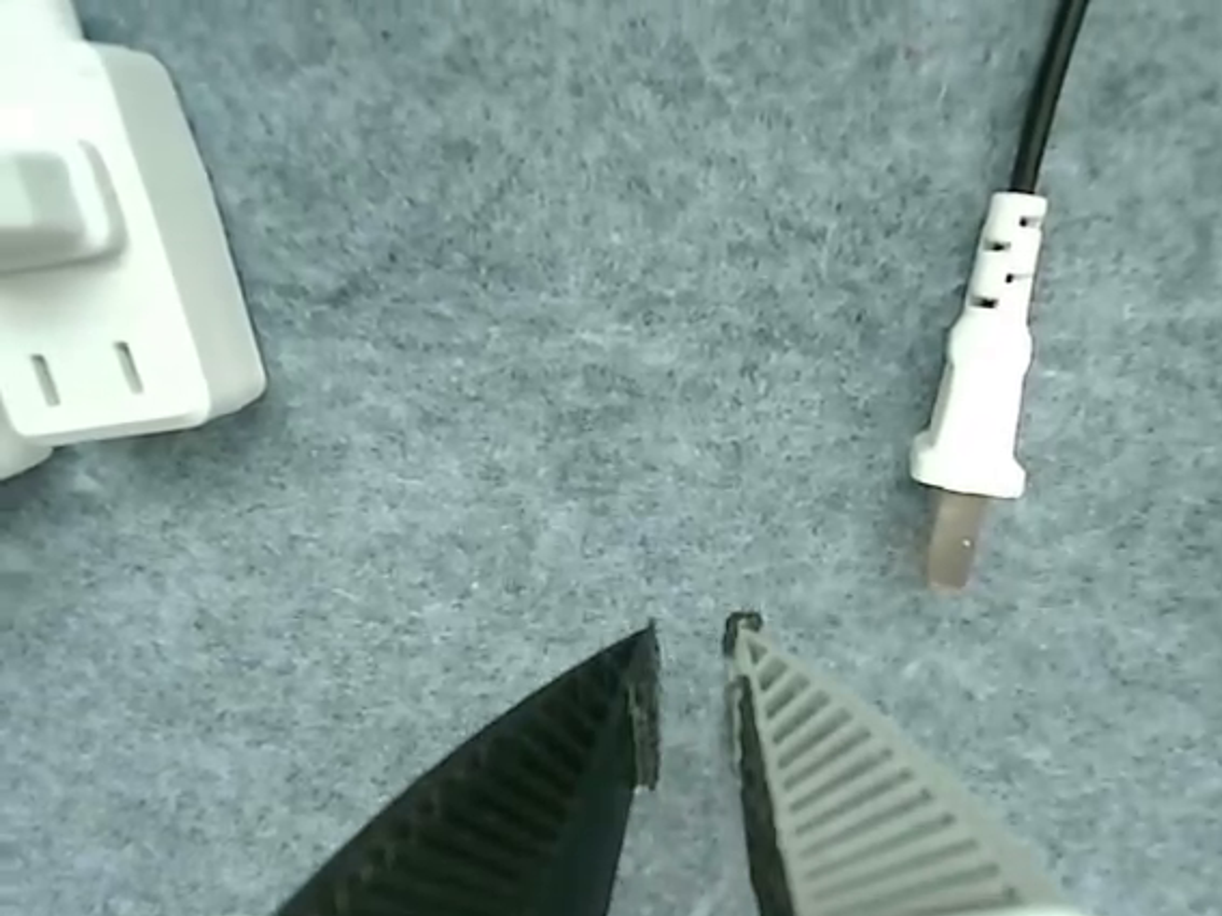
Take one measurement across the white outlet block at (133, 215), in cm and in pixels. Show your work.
True size ≈ 4.9 cm
Endpoints: (133, 52), (133, 434)
Apparent size = 434 - 52 = 382 px
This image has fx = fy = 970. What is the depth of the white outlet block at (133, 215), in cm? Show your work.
Depth = focal length · true size / apparent size = 970 · 4.9 / 382 = 12.4 cm
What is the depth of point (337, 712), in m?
0.173
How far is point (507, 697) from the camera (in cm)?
16.9
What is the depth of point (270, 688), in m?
0.172
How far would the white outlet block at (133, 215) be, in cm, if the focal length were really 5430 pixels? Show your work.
Depth = focal length · true size / apparent size = 5430 · 4.9 / 382 = 69.7 cm
